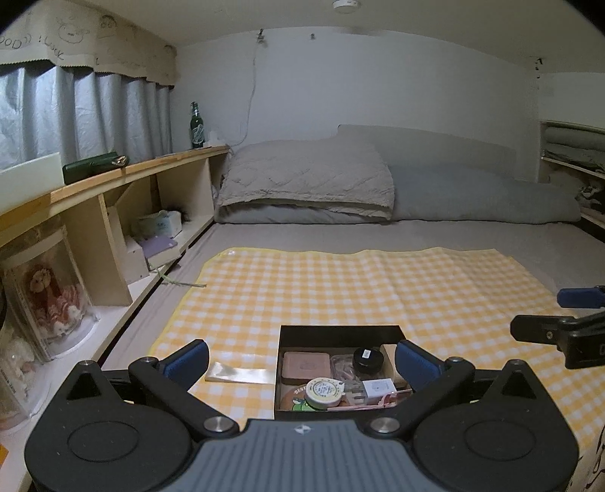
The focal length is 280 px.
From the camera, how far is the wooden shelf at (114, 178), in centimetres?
Depth: 45.0 cm.
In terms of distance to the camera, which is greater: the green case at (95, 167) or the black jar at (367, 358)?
The green case is more distant.
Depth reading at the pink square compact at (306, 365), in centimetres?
Close to 42.6 cm.
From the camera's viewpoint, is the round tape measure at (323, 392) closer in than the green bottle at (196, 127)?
Yes
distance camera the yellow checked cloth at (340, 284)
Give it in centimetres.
It's 70.9 cm away.
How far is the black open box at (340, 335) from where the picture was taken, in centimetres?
Estimated at 44.8 cm.
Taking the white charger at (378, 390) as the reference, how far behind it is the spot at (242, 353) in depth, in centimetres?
The spot at (242, 353) is 9.6 cm farther back.
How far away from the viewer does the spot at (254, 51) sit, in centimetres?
The depth is 108.1 cm.
